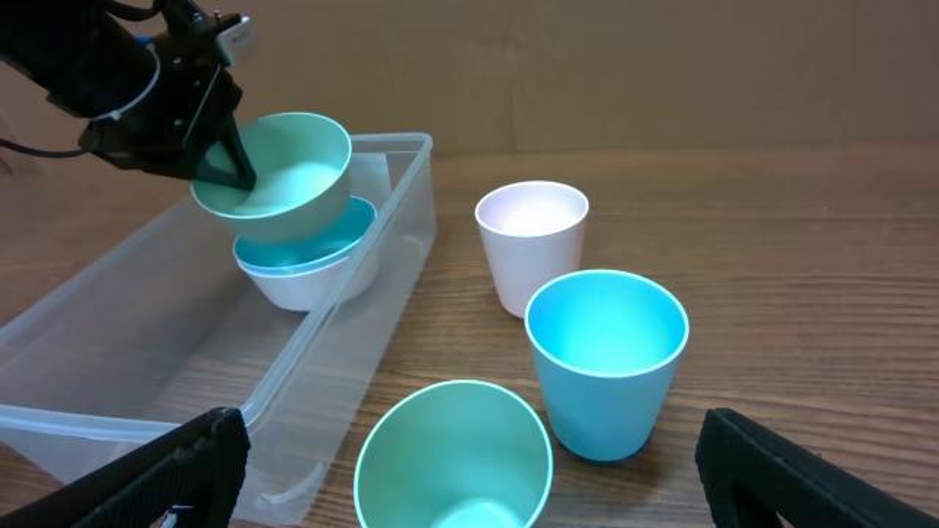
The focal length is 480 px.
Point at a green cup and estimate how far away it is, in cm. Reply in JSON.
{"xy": [455, 470], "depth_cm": 23.0}
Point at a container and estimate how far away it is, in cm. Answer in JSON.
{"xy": [157, 342], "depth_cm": 34.8}
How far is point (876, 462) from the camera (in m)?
0.239
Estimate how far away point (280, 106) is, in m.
0.650
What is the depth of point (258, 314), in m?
0.409
